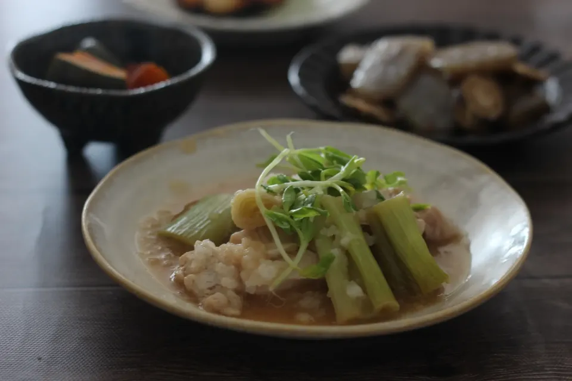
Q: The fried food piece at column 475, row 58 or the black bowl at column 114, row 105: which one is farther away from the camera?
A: That's the fried food piece.
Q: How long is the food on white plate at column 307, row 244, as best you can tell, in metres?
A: About 0.160m.
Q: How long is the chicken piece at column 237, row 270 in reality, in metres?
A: Approximately 0.068m.
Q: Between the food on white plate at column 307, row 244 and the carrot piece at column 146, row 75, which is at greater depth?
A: The carrot piece, I'd say.
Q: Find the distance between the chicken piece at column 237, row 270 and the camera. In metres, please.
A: The depth is 0.457m.
